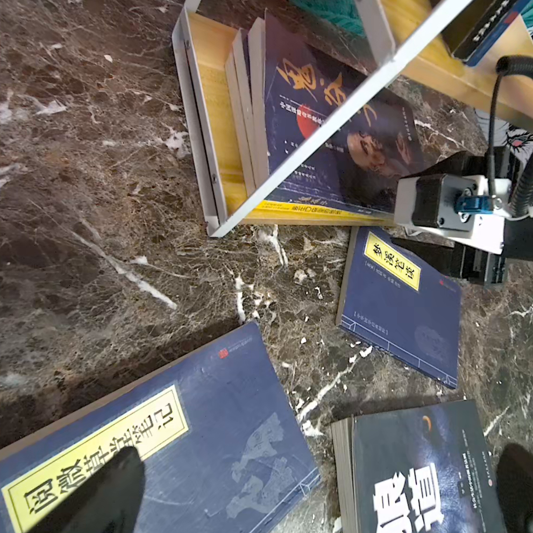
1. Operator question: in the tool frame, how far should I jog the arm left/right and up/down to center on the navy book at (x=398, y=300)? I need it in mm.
right 98 mm, down 143 mm
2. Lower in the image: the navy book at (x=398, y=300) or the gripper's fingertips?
the gripper's fingertips
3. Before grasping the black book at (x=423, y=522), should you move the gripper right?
yes
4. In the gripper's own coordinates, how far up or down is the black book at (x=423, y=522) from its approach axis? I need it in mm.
down 259 mm
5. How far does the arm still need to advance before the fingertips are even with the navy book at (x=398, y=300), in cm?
29.3 cm
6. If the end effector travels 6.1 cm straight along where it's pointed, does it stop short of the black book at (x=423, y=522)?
yes
